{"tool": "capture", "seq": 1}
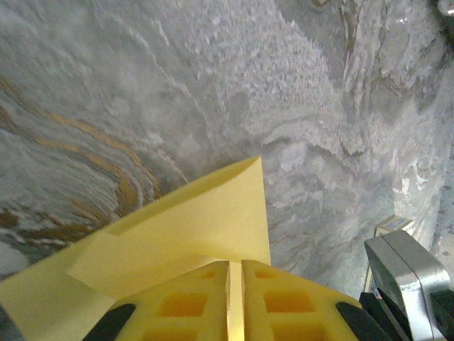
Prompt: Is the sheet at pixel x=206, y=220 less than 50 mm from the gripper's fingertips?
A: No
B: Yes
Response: B

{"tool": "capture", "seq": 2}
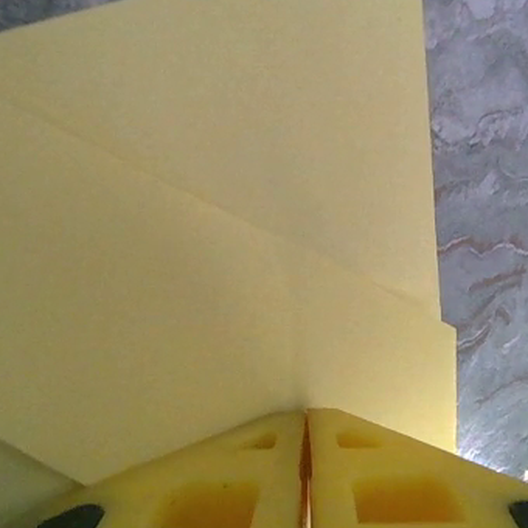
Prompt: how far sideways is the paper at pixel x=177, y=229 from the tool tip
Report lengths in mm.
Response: Left 14 mm.

